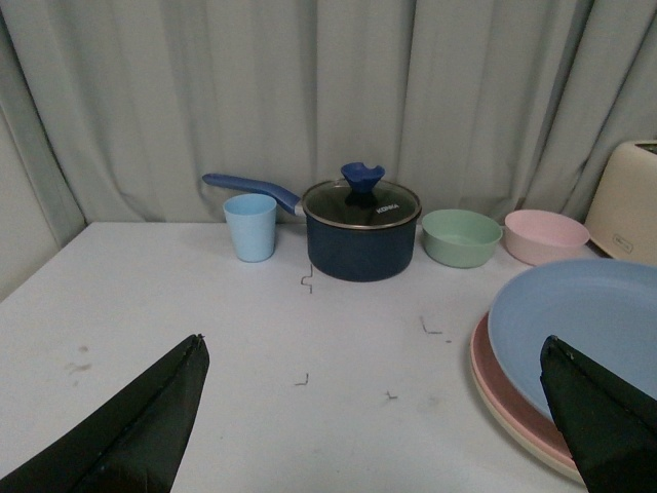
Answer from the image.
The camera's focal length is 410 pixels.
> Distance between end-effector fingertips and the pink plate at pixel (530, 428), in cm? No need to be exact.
30 centimetres
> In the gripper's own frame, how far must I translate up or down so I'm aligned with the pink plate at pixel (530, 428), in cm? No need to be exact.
22 centimetres down
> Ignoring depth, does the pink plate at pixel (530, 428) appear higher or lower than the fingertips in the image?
lower
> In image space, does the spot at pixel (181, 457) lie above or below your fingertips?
below
